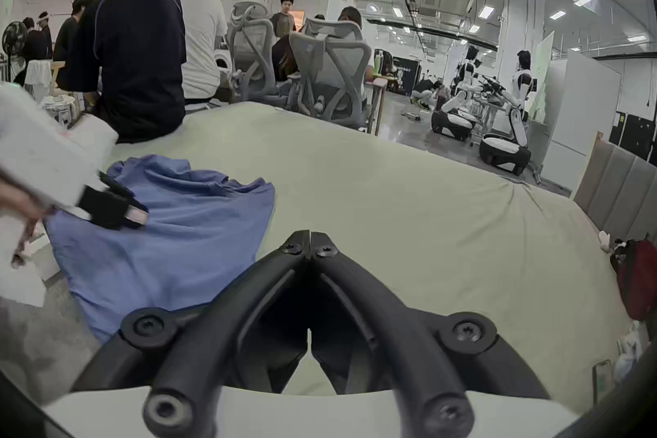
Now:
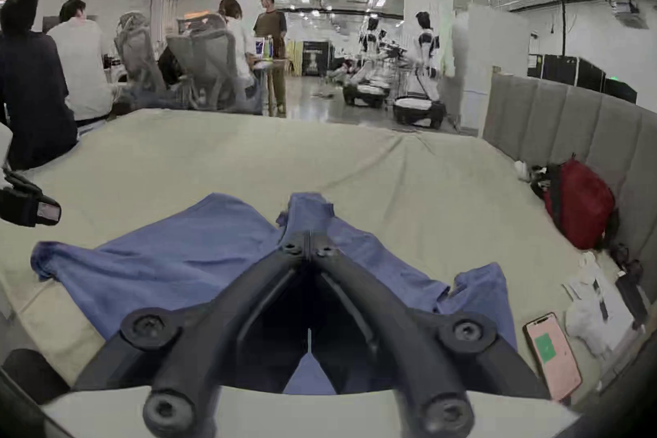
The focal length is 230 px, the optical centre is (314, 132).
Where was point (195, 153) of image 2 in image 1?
[339, 173]
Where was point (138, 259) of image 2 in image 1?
hidden
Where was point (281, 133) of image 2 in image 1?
[413, 164]
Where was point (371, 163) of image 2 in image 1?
[497, 212]
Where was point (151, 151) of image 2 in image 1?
[287, 160]
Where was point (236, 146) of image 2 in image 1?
[377, 172]
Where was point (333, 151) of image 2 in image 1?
[465, 194]
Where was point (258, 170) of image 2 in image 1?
[410, 206]
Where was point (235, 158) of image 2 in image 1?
[382, 187]
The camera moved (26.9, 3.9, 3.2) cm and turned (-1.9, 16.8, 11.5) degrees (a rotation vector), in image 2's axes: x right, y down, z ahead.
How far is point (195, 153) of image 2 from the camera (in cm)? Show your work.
Same point in image 1: (339, 173)
Lens distortion: too large to triangulate
Estimated depth: about 66.8 cm
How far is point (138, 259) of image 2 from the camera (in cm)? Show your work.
Same point in image 1: hidden, so can't triangulate
Estimated depth: about 25.8 cm
